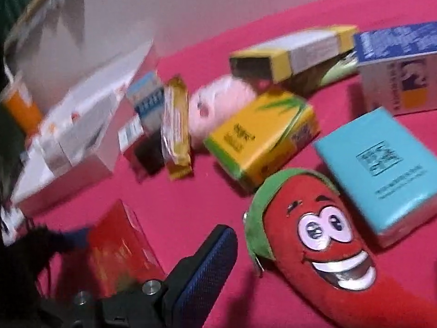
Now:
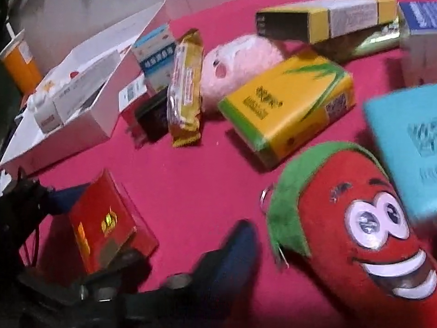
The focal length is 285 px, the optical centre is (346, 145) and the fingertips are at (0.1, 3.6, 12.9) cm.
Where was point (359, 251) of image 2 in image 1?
[307, 252]
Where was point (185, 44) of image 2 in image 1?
[171, 89]
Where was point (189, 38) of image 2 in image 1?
[175, 83]
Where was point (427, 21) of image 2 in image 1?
[374, 51]
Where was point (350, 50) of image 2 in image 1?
[317, 79]
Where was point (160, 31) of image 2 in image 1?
[149, 77]
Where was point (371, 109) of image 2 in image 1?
[321, 141]
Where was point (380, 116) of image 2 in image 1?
[330, 145]
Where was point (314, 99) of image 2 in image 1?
[281, 132]
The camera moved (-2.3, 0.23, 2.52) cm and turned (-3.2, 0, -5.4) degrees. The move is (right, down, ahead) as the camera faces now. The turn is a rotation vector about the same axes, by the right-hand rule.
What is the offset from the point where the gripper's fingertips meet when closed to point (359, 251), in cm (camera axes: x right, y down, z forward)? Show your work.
In image 1: (307, 252)
Lens distortion: small
Corrected for the turn = (307, 252) rotated by (3.2, 0, 5.4) degrees = (299, 230)
Shift in x = 299 − 359 = -60 px
Pixels from centre = 299 − 346 = -47 px
Depth = (focal length × move right − pixels from centre × move ahead) ÷ shift = (285 × (-2.3) − (-47) × 2.52) ÷ (-60) = (-655.5 − (-118.44)) ÷ (-60) = -537.06 ÷ (-60) = 9.0 cm
Right of the camera ≈ 0.4 cm
Down from the camera ≈ 3.5 cm
Offset = (right, down, depth) − fingertips = (0.4, 3.5, 9.0) − (0.1, 3.6, 12.9) = (0.3, -0.1, -3.9) cm
Between the fingers? maybe
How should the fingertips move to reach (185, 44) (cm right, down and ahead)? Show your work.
In image 1: (171, 89)
Lens distortion: too large to triangulate
Estimated depth ≈ 17.1 cm
Right of the camera ≈ -11.6 cm
Down from the camera ≈ -7.3 cm
Offset = (right, down, depth) − fingertips = (-11.6, -7.3, 17.1) − (0.1, 3.6, 12.9) = (-11.7, -10.9, 4.2) cm
Between the fingers? no
